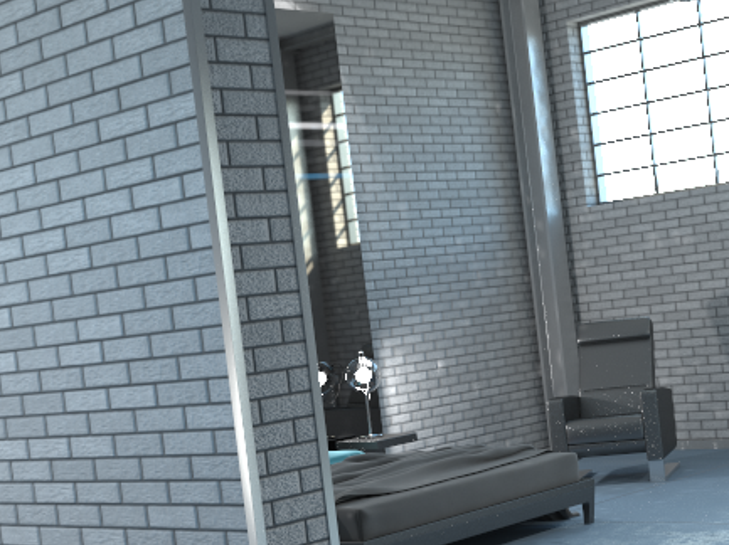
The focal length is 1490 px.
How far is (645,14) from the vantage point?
11.9m

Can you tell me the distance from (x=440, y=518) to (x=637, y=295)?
472 cm

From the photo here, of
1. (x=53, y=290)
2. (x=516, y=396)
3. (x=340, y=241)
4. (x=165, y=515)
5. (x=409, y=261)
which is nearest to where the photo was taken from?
(x=165, y=515)

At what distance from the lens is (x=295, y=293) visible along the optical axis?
4.28m

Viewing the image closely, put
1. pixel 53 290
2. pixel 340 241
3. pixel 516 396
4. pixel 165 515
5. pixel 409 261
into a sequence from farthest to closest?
pixel 516 396 → pixel 409 261 → pixel 340 241 → pixel 53 290 → pixel 165 515

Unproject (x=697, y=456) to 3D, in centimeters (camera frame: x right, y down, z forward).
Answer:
(249, 138, 1104)

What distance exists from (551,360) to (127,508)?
26.4ft

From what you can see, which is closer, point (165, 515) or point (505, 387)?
point (165, 515)

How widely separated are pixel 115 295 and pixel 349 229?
246 inches

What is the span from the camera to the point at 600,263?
39.6ft

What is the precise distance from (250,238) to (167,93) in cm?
46

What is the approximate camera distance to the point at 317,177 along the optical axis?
10490 millimetres

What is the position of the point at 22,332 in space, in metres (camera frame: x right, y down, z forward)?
(-1.10, 0.19, 4.81)

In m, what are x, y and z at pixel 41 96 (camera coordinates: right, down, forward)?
(-0.99, -0.53, 4.64)

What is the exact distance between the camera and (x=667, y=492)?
940cm

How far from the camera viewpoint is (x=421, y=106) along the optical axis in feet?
38.0

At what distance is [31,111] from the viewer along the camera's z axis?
469 cm

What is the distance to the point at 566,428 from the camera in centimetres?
1009

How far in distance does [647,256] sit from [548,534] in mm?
3973

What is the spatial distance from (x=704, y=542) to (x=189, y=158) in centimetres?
431

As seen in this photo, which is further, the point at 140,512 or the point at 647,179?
the point at 647,179

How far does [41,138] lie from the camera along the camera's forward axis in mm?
4659

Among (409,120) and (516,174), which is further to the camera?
(516,174)
